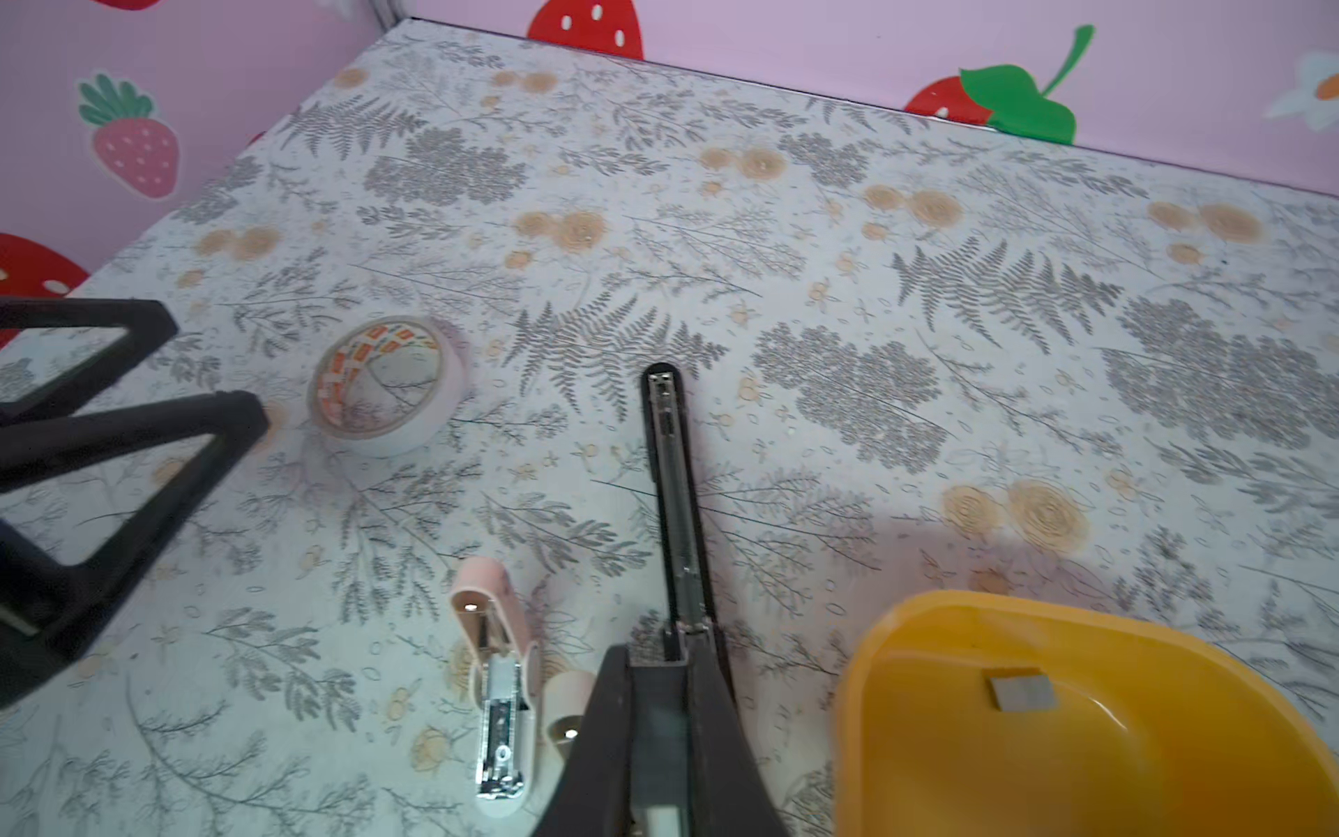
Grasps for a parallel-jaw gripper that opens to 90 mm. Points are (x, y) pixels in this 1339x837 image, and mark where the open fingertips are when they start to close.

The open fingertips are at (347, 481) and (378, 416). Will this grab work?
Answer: Yes

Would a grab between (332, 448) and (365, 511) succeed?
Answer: No

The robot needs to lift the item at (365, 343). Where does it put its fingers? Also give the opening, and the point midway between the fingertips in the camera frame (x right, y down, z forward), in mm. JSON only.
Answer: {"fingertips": [[321, 453], [363, 416]], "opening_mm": 31, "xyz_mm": [-208, 17, 306]}

